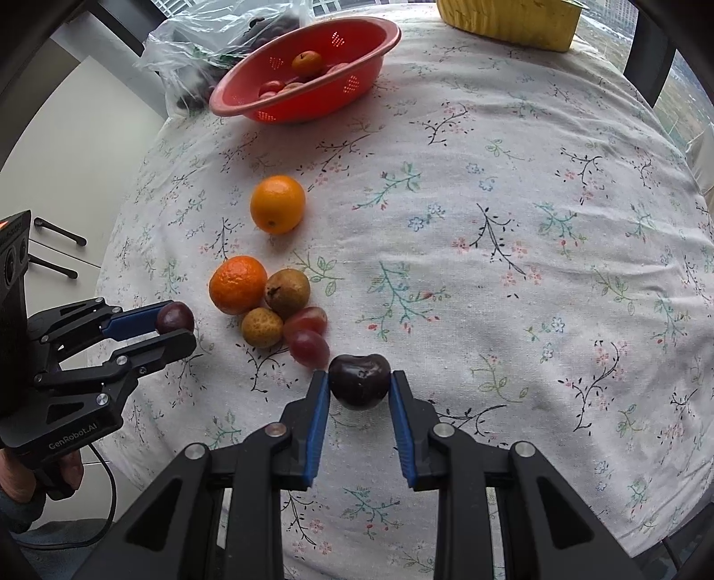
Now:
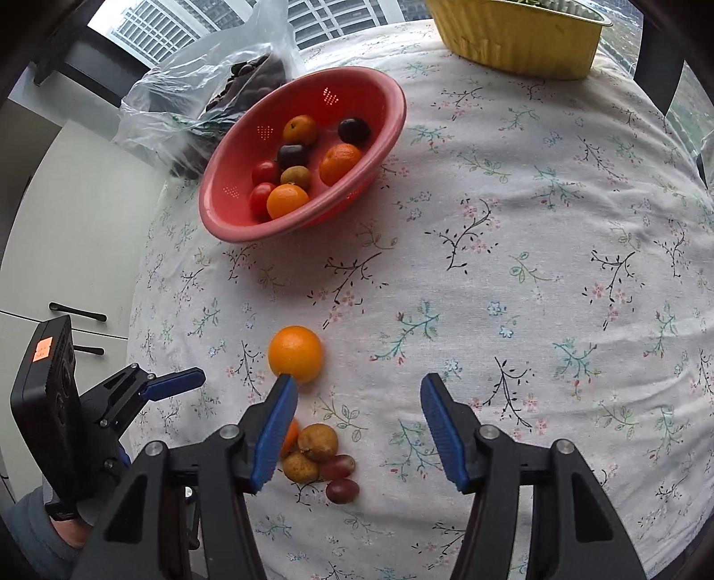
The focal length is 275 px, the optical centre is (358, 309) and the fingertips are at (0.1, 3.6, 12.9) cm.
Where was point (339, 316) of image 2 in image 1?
[325, 180]
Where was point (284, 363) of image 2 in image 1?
[267, 206]
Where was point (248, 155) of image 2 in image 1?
[258, 77]
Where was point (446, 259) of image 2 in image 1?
[428, 138]
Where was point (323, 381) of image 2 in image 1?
[301, 236]
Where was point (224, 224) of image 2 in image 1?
[230, 106]
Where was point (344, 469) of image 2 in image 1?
[314, 321]
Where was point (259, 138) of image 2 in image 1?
[269, 66]
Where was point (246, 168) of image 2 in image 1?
[256, 84]
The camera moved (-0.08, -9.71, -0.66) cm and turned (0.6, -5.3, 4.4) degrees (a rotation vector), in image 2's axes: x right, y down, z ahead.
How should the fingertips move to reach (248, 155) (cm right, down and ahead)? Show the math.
Same point in image 1: (258, 77)
Lens distortion: too large to triangulate
Estimated depth ≈ 23.6 cm
Right of the camera ≈ -11.4 cm
Down from the camera ≈ -16.0 cm
From the fingertips = (right, down, depth) − fingertips = (-11.4, -16.0, 23.6) − (0.1, 3.6, 12.9) = (-11.5, -19.6, 10.7) cm
If I closed now, would that point be between the fingertips? no
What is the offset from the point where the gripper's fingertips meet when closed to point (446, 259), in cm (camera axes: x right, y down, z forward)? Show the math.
Same point in image 1: (428, 138)
Lens distortion: too large to triangulate
Estimated depth ≈ 17.4 cm
Right of the camera ≈ 5.9 cm
Down from the camera ≈ -3.3 cm
From the fingertips = (right, down, depth) − fingertips = (5.9, -3.3, 17.4) − (0.1, 3.6, 12.9) = (5.8, -6.9, 4.5) cm
If I closed now, would that point be between the fingertips? no
